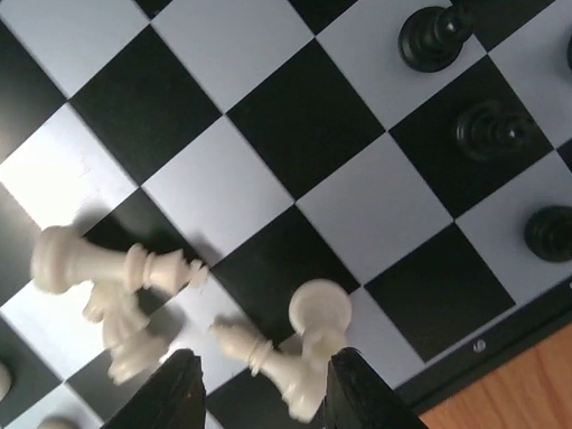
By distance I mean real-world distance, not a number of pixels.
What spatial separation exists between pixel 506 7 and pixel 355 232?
69 millimetres

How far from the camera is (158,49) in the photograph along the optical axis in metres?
0.117

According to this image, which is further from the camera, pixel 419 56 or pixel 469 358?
pixel 469 358

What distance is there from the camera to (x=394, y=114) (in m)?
0.119

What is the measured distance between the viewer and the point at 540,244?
0.395 ft

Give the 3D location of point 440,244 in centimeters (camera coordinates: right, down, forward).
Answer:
(4.3, 0.9, 12.6)

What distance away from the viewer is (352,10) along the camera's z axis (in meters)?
0.114

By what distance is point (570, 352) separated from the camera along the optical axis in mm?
149

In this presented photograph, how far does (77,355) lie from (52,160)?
6.2cm

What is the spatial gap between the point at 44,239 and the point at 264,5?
84 mm

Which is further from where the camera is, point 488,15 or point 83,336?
point 83,336

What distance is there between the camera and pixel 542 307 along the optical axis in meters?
0.130

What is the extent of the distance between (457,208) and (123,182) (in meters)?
0.095

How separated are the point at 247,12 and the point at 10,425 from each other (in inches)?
6.02

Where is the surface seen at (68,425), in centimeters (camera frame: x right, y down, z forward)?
(-7.3, 7.1, 14.1)

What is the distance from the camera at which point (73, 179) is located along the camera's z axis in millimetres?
125

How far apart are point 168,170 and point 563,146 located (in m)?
0.108

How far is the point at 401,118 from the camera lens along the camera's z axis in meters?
0.119

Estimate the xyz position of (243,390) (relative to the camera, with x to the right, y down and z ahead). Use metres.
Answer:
(-0.014, 0.055, 0.137)

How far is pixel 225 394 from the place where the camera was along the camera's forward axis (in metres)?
0.138
